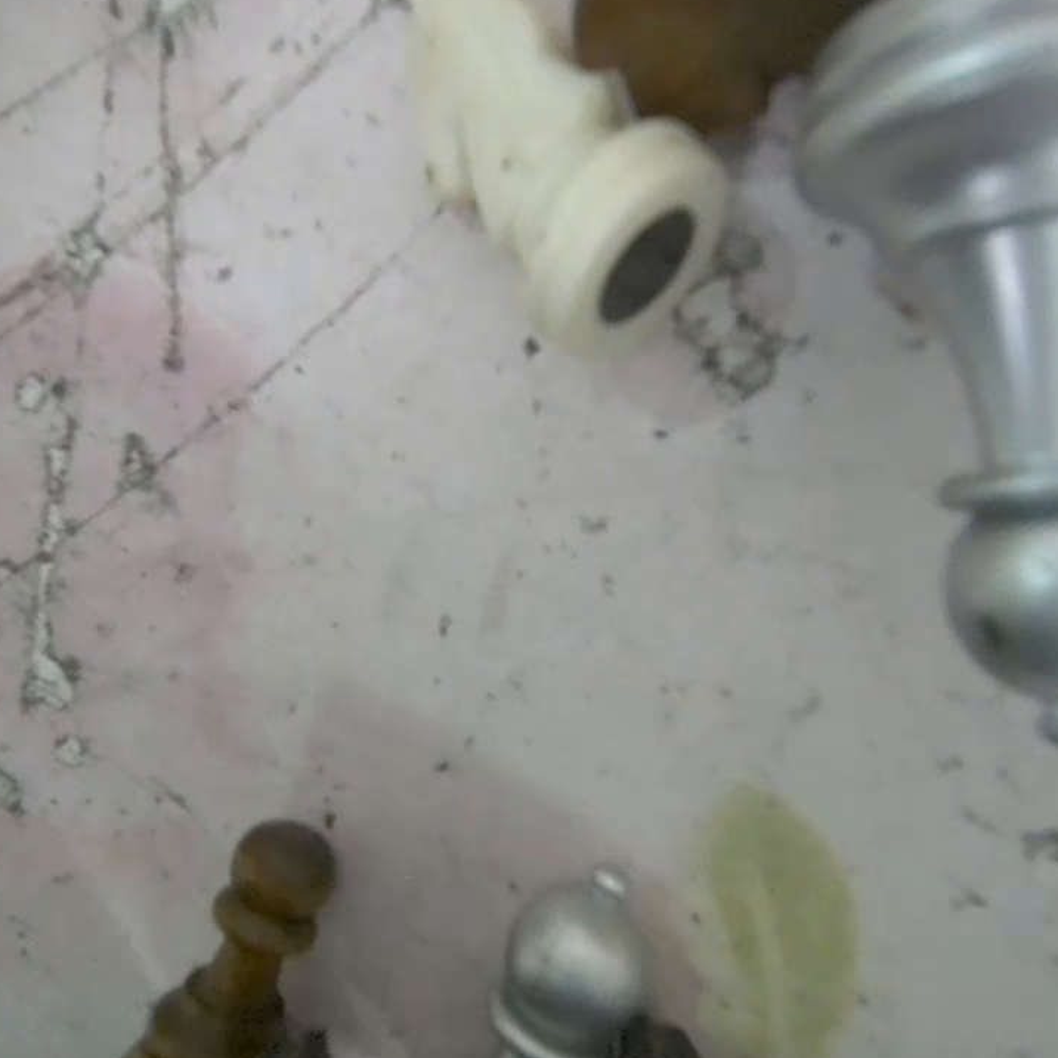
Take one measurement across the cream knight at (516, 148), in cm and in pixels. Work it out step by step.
True span ≈ 3.0 cm
Edge pixels: (412, 63), (687, 289)
Apparent span = √((687 − 412)² + (289 − 63)²) = 356 px
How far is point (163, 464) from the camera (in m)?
0.110
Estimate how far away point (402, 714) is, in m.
0.102
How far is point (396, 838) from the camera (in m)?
0.105
